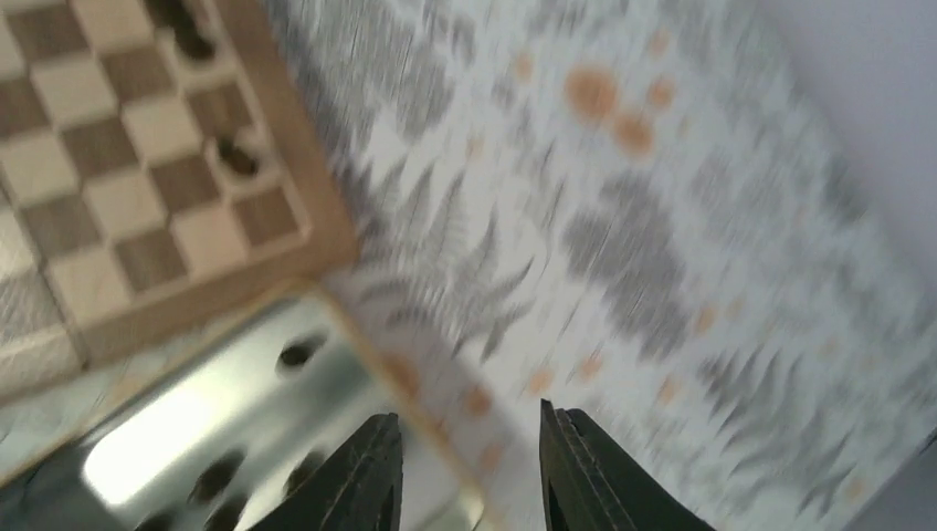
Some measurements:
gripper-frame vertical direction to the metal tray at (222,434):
down
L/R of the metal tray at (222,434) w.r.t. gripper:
left
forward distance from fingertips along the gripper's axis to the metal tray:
0.122 m
